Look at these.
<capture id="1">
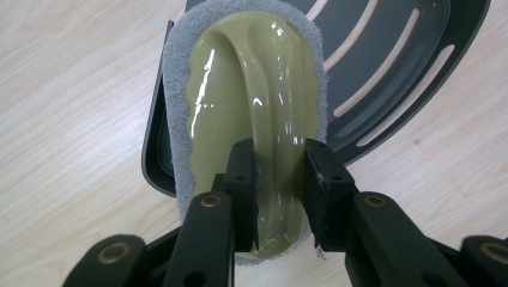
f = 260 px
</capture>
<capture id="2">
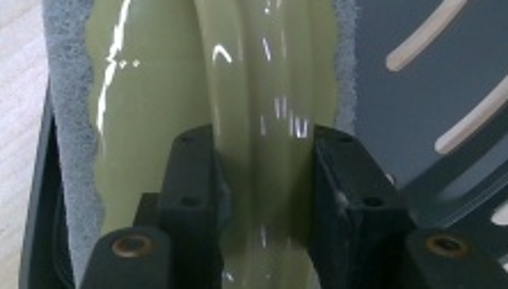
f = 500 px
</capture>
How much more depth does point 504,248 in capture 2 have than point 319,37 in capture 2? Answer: Point 504,248 in capture 2 is 2.8 in farther back.
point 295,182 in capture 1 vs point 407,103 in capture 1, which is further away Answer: Point 407,103 in capture 1 is further away.
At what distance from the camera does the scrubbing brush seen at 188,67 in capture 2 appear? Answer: The depth is 4.1 in.
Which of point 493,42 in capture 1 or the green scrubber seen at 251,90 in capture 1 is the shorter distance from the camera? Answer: Should be the green scrubber seen at 251,90 in capture 1.
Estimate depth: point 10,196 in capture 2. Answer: Point 10,196 in capture 2 sits about 7.5 in away.
